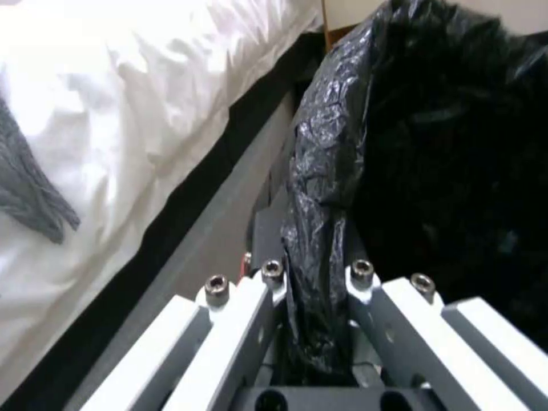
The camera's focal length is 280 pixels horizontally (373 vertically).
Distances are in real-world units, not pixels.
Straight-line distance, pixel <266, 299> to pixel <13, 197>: 13.4 inches.
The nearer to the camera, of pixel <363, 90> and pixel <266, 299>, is pixel <266, 299>.
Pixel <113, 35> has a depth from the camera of 15.5 inches.
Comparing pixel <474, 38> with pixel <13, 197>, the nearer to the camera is pixel <474, 38>.
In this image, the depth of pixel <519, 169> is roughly 6.9 inches.
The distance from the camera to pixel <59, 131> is 12.9 inches.
